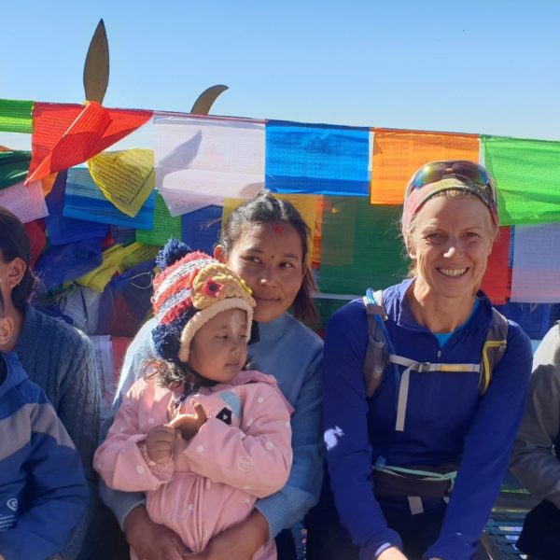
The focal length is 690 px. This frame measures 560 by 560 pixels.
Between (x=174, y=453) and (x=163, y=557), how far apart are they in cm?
32

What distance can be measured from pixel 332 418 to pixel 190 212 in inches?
62.0

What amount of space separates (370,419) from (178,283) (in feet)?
2.99

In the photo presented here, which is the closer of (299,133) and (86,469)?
(86,469)

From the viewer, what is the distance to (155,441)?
6.96ft

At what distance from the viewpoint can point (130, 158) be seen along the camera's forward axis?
12.0 feet

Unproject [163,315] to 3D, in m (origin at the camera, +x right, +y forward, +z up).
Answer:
(-0.40, 2.35, -0.12)

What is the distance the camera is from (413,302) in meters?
2.63

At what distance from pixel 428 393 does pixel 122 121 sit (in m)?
2.12

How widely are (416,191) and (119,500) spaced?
156cm

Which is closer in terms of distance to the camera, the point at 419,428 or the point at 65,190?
the point at 419,428

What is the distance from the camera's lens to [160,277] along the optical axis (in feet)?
8.23

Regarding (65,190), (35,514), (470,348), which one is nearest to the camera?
(35,514)

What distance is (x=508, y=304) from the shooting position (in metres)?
3.78

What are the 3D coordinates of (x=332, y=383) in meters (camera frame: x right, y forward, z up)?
(0.19, 2.53, -0.38)

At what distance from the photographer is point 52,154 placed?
3.39 metres

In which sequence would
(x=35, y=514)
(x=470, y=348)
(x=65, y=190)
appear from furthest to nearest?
(x=65, y=190)
(x=470, y=348)
(x=35, y=514)

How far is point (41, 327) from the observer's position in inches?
99.6

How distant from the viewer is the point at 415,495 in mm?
2533

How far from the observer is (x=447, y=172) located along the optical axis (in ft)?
8.44

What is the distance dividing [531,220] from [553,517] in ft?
5.20

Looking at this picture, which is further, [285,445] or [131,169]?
[131,169]

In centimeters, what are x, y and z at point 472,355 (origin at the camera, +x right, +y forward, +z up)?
(71, 253, -28)
